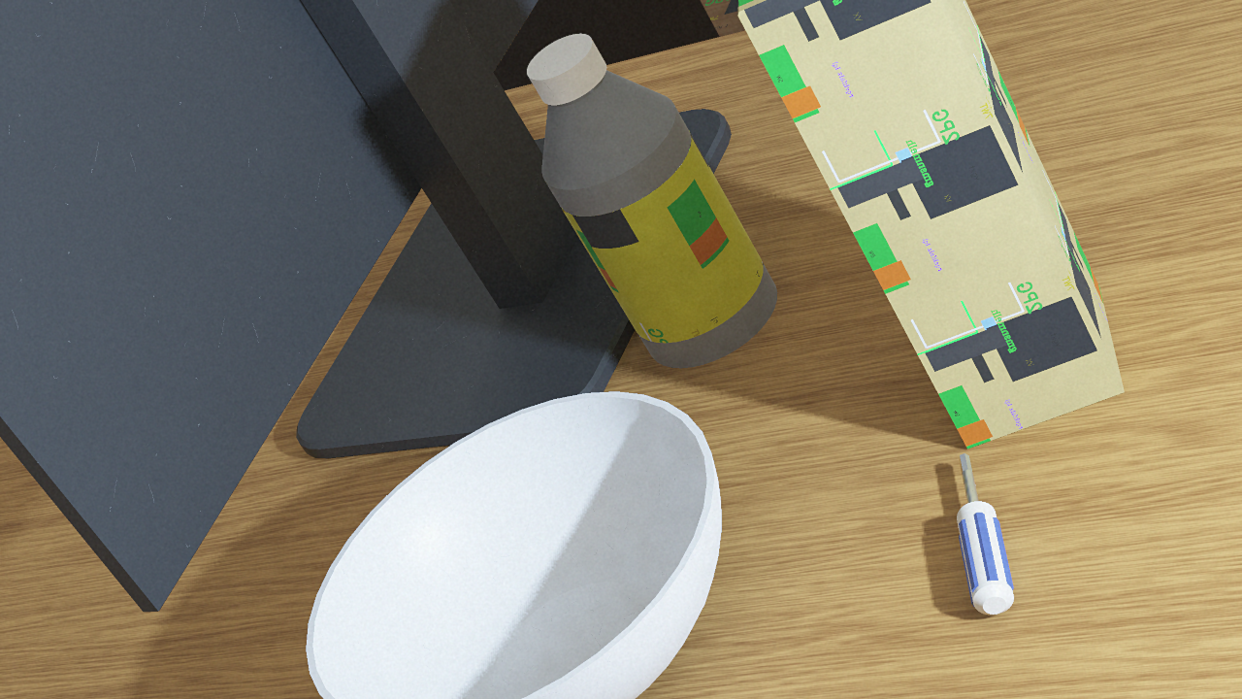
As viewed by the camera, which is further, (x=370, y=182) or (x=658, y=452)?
(x=370, y=182)

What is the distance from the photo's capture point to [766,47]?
2.746ft

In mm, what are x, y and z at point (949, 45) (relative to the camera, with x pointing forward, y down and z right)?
(835, -102, 110)

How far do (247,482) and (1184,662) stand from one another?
0.507 metres

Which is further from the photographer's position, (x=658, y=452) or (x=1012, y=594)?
(x=658, y=452)

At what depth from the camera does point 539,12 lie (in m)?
2.308

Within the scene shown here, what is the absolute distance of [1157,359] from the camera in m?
0.927

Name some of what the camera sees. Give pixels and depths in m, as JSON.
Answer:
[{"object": "bowl", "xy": [528, 561], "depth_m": 0.994}, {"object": "monitor", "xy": [255, 240], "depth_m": 1.025}]

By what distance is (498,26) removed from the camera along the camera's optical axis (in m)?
1.183

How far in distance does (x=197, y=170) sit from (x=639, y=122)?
179 millimetres

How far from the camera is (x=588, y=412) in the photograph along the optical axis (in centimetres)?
98.0

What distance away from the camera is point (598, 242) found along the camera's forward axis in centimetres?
103.3

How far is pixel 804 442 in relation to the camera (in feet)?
3.245

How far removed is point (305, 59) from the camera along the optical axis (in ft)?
3.489

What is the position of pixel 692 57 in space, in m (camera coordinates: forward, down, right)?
(1.277, -0.150, 0.037)

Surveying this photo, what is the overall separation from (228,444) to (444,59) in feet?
0.692

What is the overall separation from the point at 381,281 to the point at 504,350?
146 mm
